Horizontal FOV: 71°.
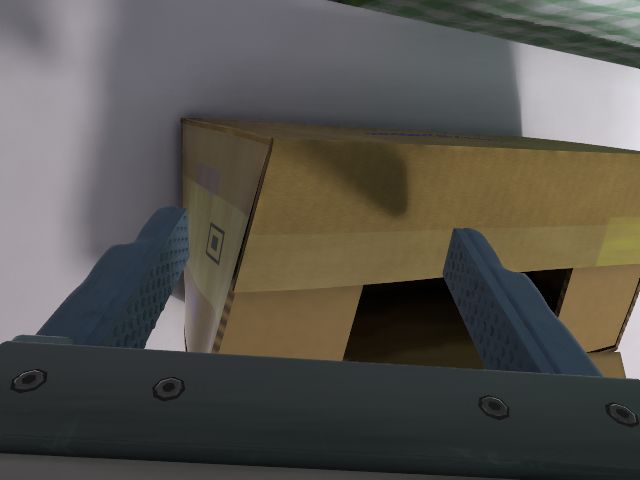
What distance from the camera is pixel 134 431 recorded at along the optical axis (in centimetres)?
6.1

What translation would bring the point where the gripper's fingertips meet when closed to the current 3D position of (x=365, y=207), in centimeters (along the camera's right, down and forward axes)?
(1.8, -1.4, 1.4)

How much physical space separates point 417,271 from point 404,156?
0.050m

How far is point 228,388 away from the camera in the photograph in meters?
0.070

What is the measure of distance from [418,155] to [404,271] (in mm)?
49

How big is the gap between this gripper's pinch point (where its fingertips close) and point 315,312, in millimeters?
41

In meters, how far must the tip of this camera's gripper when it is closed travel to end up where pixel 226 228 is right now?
0.048

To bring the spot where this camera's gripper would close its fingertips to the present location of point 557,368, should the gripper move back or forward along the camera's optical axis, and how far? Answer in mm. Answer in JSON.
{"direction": "back", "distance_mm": 66}

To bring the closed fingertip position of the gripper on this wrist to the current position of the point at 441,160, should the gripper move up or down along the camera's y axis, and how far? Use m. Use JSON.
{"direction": "up", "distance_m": 0.034}

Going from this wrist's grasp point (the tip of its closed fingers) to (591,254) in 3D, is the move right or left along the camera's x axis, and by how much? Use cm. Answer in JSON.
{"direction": "right", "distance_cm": 14.2}

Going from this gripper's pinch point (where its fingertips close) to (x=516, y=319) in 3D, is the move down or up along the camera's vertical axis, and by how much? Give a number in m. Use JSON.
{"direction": "down", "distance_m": 0.020}

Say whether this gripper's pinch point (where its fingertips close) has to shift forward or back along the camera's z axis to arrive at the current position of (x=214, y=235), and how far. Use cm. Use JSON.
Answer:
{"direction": "forward", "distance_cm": 3.9}

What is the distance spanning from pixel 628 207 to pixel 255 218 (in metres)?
0.199

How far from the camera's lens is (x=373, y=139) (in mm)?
195

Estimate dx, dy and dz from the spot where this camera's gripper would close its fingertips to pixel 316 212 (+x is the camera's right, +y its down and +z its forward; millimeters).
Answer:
(-1, -11, 7)

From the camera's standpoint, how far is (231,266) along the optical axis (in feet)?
0.580

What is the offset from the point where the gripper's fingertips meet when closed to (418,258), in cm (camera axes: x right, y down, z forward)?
(4.3, 0.7, 3.0)

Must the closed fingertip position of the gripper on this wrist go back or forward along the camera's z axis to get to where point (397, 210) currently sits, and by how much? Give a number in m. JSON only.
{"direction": "forward", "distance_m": 0.020}

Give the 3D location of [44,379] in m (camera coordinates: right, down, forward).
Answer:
(-0.042, 0.021, 0.068)

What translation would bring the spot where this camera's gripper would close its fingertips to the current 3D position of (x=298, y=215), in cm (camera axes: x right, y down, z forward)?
(-0.8, -1.0, 0.4)
